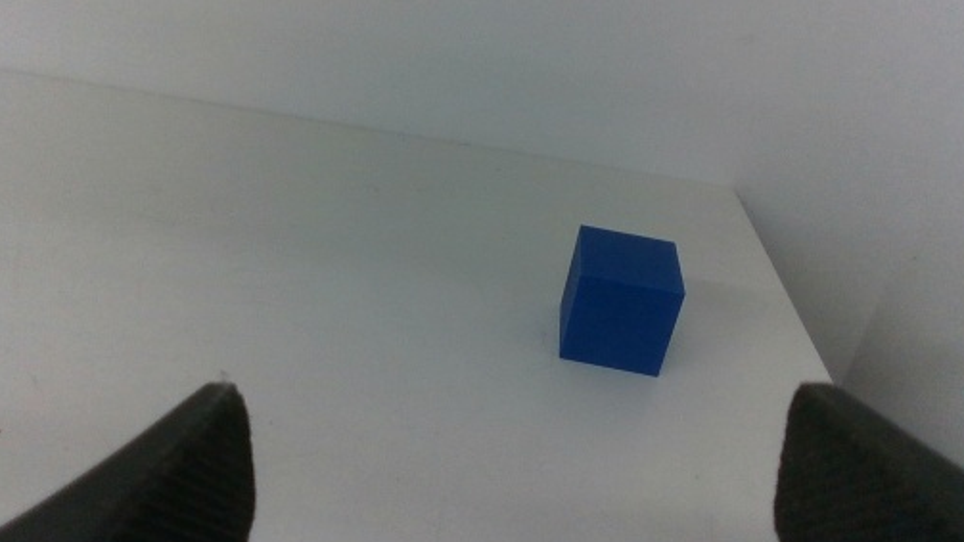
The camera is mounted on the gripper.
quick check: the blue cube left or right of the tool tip right
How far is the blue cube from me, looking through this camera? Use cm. 39.7
